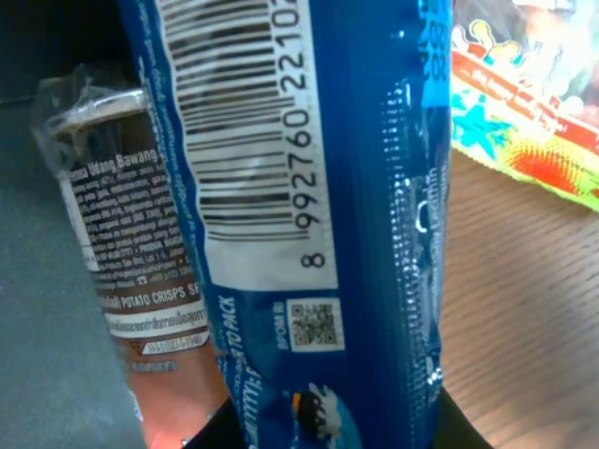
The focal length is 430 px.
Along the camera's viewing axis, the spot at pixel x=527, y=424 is 204 millimeters out.
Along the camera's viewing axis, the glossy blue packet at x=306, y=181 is 48 millimeters out.
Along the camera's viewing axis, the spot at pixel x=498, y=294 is 195 millimeters out.
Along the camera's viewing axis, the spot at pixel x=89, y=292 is 158 millimeters out.
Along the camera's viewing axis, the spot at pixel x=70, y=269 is 156 millimeters out.
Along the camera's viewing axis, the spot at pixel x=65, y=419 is 159 millimeters out.
